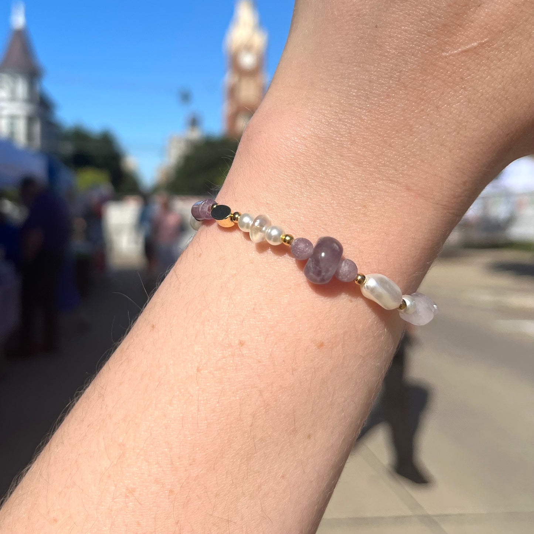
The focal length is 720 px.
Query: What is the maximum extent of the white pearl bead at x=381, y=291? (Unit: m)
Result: 0.010 m
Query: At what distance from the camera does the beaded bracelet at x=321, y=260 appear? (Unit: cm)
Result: 17.0 cm
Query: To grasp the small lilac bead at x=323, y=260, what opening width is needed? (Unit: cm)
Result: 0.7 cm
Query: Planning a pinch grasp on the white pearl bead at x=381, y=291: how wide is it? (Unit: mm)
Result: 7 mm
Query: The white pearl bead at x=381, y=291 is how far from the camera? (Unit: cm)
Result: 17.6 cm
